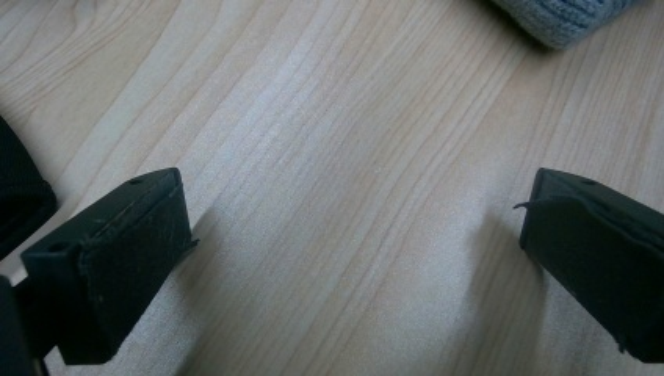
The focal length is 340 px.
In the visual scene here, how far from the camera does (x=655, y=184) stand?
10.3cm

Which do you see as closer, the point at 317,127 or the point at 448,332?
the point at 448,332

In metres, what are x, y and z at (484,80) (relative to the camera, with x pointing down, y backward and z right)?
(-0.037, -0.117, 0.053)

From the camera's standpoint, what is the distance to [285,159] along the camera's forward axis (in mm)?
104

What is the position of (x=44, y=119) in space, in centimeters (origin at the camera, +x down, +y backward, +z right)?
(-2.2, -10.9, -9.3)

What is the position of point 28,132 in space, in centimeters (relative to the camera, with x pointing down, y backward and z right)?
(-1.8, -10.7, -9.7)

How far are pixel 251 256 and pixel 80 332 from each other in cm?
4.3

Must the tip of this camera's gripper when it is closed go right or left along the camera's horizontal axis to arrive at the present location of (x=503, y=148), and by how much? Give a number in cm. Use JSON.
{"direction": "right", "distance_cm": 4.4}

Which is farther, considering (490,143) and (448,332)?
(490,143)

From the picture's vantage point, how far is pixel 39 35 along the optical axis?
0.403 feet

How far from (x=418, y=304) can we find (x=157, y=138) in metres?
0.092

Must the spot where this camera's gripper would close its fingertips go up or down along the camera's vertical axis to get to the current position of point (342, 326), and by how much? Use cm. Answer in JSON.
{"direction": "down", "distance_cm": 3.3}

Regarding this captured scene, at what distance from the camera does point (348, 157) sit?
105 mm

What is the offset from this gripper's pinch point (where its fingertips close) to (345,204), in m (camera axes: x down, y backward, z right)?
(0.003, 0.012, -0.006)

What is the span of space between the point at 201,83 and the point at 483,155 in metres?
0.095

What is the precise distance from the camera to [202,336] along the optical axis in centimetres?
8.5

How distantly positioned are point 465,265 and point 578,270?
1.08 inches

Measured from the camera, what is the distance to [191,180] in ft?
0.333

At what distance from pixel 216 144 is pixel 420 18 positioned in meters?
0.089

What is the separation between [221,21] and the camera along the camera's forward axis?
0.126m

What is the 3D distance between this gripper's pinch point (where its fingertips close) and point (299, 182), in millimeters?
22

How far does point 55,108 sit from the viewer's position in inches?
4.37

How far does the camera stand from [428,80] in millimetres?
117

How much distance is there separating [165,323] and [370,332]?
5.2 cm

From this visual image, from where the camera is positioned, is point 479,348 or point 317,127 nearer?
point 479,348
